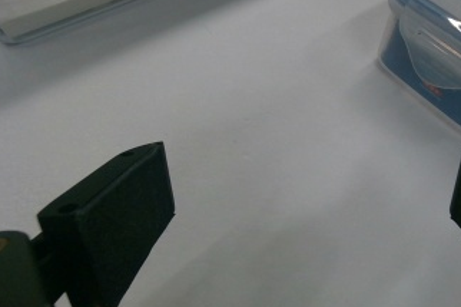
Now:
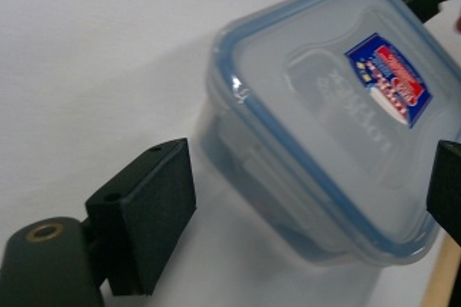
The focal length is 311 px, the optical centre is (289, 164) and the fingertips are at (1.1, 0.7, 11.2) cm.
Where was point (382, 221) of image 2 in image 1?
out of view
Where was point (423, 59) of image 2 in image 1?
out of view
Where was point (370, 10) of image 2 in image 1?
out of view
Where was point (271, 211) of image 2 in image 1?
[427, 91]
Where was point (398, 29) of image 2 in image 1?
out of view
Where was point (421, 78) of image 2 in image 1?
out of view
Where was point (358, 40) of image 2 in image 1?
out of view
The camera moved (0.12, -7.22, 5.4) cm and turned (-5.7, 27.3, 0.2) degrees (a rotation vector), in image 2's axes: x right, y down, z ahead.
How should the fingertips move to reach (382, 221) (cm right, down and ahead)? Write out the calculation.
Same point in image 1: out of view, so can't triangulate
Depth ≈ 8.7 cm
Right of the camera = (x - centre x) * depth / focal length = (382 - 289) * 8.7 / 311 = 2.6 cm
Down from the camera = (y - centre y) * depth / focal length = (221 - 164) * 8.7 / 311 = 1.6 cm
Offset = (right, down, depth) - fingertips = (2.6, 1.6, 8.7) - (1.1, 0.7, 11.2) = (1.5, 0.9, -2.5) cm
Would the fingertips close on that exact spot? maybe
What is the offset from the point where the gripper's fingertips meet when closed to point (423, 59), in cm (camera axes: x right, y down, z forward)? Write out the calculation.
Same point in image 1: out of view, so can't triangulate
Depth ≈ 13.3 cm
Right of the camera = (x - centre x) * depth / focal length = (423 - 289) * 13.3 / 311 = 5.7 cm
Down from the camera = (y - centre y) * depth / focal length = (59 - 164) * 13.3 / 311 = -4.5 cm
Offset = (right, down, depth) - fingertips = (5.7, -4.5, 13.3) - (1.1, 0.7, 11.2) = (4.6, -5.2, 2.1) cm
Would the fingertips close on that exact spot? no
